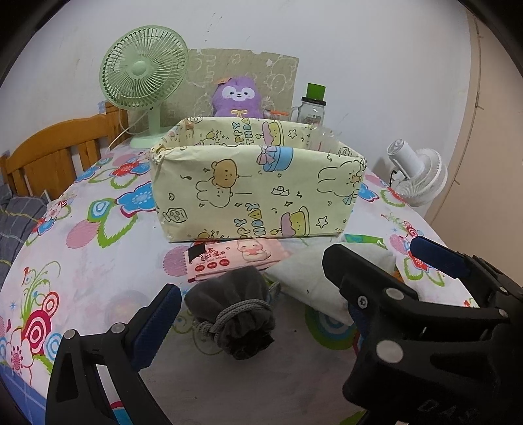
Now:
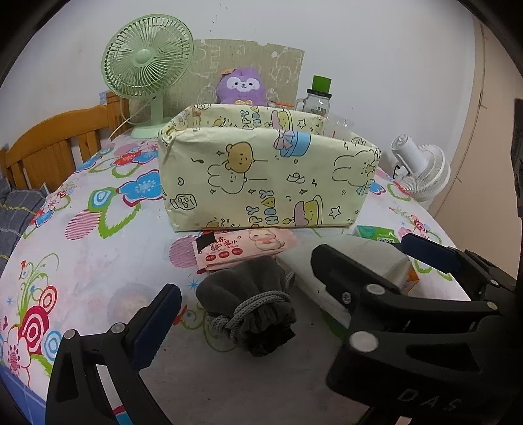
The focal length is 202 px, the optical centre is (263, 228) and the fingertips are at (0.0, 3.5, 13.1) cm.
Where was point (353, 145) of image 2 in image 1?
[337, 157]
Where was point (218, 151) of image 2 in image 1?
[204, 168]
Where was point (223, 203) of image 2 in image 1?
[212, 216]
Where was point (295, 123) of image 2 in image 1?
[286, 133]
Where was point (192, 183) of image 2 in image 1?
[182, 198]
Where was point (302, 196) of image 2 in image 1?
[288, 208]
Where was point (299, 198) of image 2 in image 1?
[284, 210]
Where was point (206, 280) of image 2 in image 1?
[194, 289]
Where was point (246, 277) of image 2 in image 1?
[230, 286]
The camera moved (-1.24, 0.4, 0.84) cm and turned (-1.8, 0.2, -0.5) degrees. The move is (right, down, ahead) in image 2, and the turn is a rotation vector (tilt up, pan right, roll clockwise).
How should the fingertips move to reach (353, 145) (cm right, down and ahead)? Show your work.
In image 1: (337, 157)
Lens distortion: too large to triangulate
Depth by eye ≈ 14.8 cm
Right of the camera ≈ 7.6 cm
Down from the camera ≈ -7.0 cm
Offset = (right, down, depth) - fingertips = (7.6, -7.0, 14.8) - (0.0, 3.5, 13.1) = (7.6, -10.5, 1.7) cm
Between the fingers? no
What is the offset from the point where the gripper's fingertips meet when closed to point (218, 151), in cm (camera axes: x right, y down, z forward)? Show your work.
In image 1: (204, 168)
Lens distortion: small
Corrected for the turn = (204, 168) rotated by (1.8, -0.2, 0.5) degrees = (203, 160)
Parallax in x = 203 - 218 = -15 px
Pixels from centre = 203 - 263 = -60 px
Depth = (focal length * move right - pixels from centre * move ahead) / parallax = (202 * (-1.24) - (-60) * 0.84) / (-15) = (-250.48 - (-50.4)) / (-15) = -200.08 / (-15) = 13.3 cm
Right of the camera ≈ -3.2 cm
Down from the camera ≈ -5.5 cm
Offset = (right, down, depth) - fingertips = (-3.2, -5.5, 13.3) - (0.0, 3.5, 13.1) = (-3.2, -9.0, 0.2) cm
Between the fingers? no
